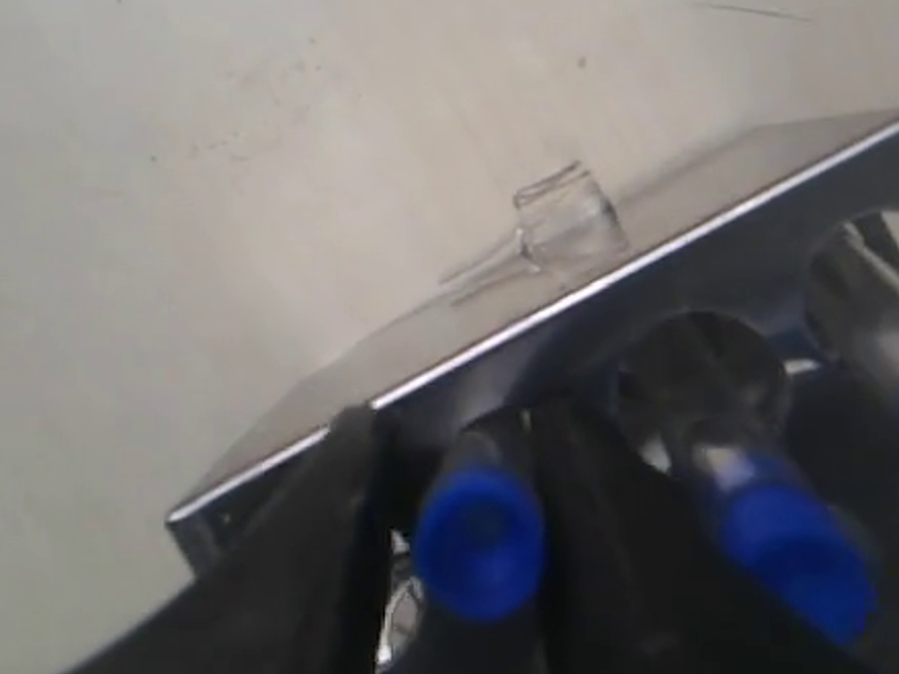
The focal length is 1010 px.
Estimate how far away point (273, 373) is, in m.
0.213
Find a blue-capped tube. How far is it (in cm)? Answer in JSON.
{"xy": [482, 541], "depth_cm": 9.7}
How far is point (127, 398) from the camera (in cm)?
21.3
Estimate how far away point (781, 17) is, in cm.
20.9
